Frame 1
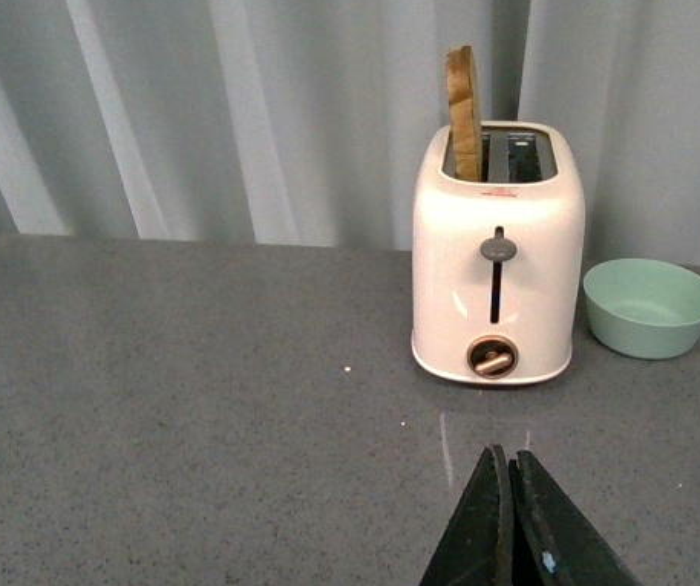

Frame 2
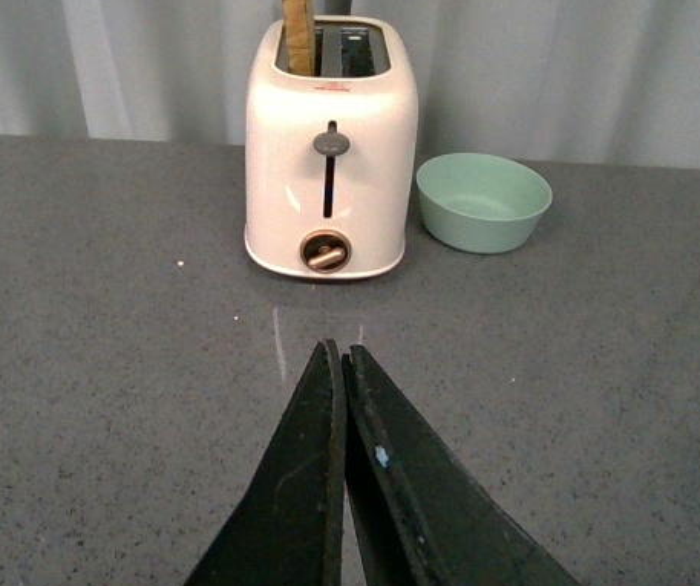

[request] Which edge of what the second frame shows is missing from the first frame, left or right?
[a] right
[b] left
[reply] a
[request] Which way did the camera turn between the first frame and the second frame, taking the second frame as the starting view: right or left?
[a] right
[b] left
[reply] b
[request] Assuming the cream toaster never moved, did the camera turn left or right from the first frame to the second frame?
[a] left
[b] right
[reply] b
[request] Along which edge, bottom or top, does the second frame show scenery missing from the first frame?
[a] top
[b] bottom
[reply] b
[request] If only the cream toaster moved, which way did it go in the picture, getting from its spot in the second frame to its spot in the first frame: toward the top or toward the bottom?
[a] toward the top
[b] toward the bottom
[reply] b
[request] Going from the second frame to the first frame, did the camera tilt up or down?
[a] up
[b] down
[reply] a
